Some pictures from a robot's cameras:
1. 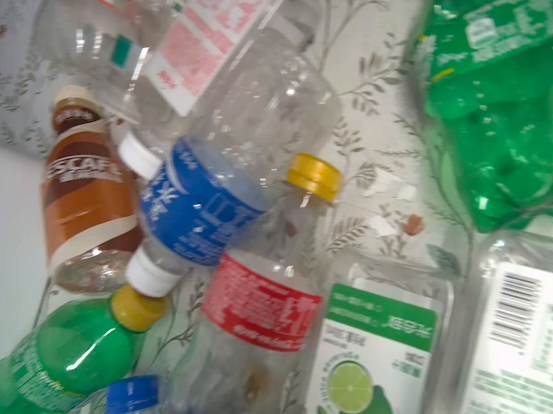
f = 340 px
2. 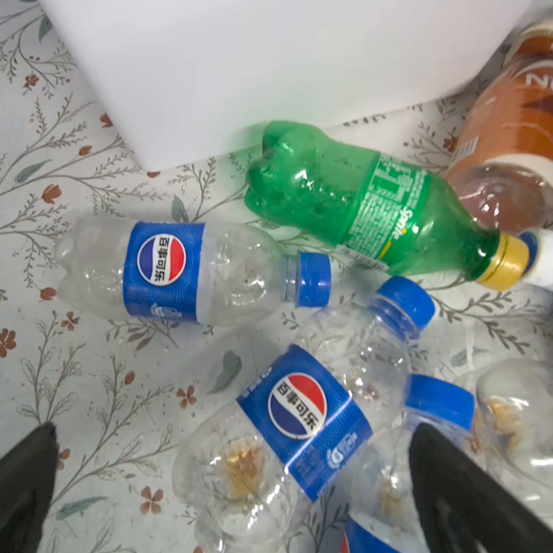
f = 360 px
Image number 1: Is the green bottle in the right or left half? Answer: left
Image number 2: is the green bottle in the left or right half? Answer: right
